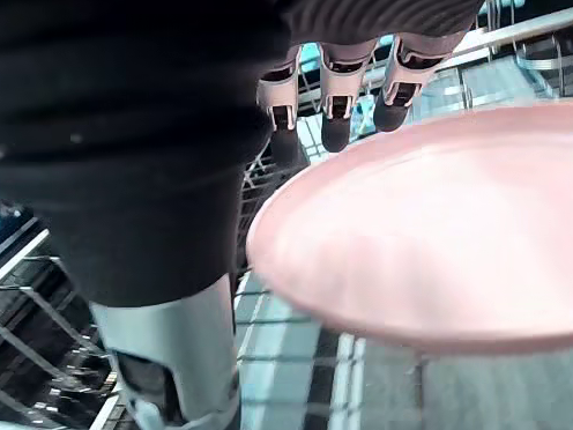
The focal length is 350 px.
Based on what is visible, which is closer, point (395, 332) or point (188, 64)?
point (188, 64)

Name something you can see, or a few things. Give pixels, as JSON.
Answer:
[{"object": "pink cup", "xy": [469, 230]}]

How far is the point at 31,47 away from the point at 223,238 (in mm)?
47

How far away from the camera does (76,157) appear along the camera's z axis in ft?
0.167

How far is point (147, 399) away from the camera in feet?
0.272

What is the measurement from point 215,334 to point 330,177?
135 mm

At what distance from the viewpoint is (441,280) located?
0.097 meters

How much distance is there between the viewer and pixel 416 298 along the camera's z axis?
0.091m

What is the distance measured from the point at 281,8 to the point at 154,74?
30mm

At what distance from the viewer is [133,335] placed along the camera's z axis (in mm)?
78

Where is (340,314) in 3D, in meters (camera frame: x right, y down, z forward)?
(0.013, 0.025, 0.086)

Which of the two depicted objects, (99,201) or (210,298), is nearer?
(99,201)

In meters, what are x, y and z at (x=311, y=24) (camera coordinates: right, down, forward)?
(0.006, -0.047, 0.089)

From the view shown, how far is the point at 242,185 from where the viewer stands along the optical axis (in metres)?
0.075

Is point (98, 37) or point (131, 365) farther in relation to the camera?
point (131, 365)

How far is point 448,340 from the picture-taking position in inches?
2.92

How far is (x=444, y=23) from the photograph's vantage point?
7.7 cm

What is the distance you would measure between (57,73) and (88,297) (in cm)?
5.3
